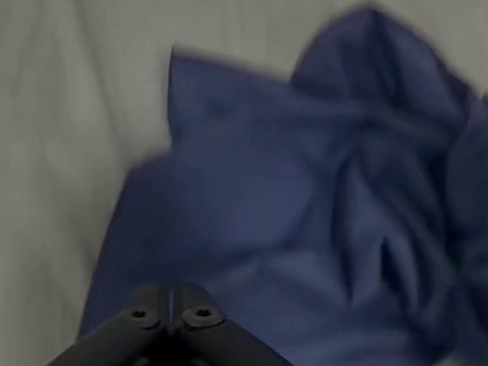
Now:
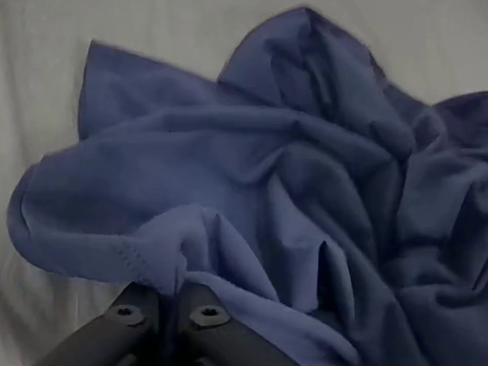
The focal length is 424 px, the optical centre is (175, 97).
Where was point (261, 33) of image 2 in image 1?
[329, 31]
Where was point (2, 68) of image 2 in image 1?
[92, 79]
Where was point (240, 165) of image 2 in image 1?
[321, 155]
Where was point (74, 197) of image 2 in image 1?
[174, 194]
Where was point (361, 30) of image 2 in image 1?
[419, 22]
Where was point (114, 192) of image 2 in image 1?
[209, 188]
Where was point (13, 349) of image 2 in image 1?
hidden
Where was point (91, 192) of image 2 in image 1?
[188, 189]
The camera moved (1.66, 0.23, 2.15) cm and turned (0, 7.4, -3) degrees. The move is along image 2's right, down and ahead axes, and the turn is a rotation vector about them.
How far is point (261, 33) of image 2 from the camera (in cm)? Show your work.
In image 1: (329, 31)
Lens distortion: too large to triangulate
Depth by eye ≈ 31.2 cm
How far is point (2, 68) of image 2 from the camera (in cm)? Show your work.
In image 1: (92, 79)
Lens distortion: too large to triangulate
Depth by eye ≈ 24.9 cm
